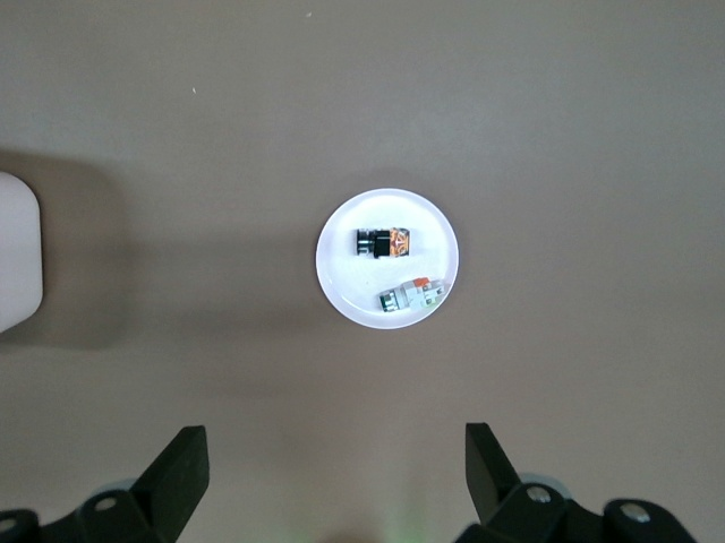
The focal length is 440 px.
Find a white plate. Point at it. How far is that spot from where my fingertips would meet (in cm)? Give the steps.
Where the fingertips would meet: at (336, 432), depth ≈ 16.4 cm
White plate: at (354, 279), depth ≈ 58.8 cm
Ahead = object depth − fingertip depth = 58.8 − 16.4 = 42.4 cm
Right of the fingertips ≈ -0.4 cm
Down from the fingertips ≈ -5.1 cm
Distance = √(ahead² + right² + down²) = √(42.4² + (-0.4)² + (-5.1)²) = 42.7 cm
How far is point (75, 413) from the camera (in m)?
0.626
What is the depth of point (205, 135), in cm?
55.1
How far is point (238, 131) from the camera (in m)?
0.551
